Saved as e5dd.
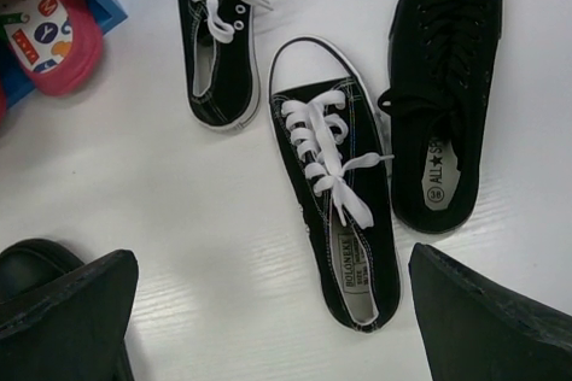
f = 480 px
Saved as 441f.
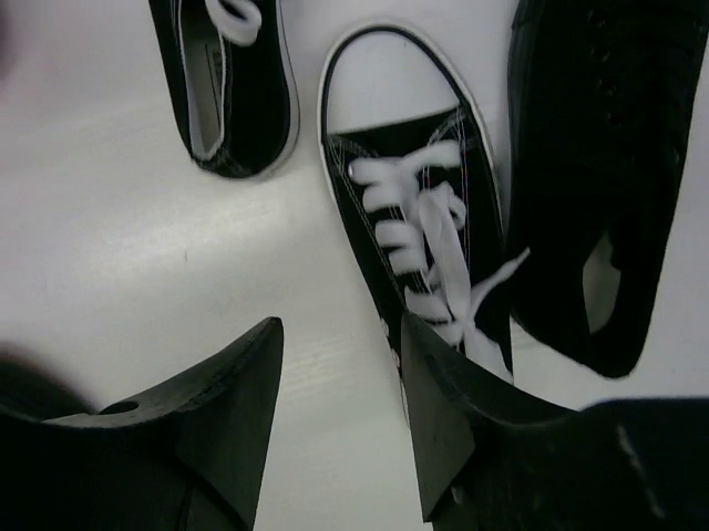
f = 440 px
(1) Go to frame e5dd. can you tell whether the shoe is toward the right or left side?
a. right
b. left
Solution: a. right
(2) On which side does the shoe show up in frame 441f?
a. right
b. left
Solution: b. left
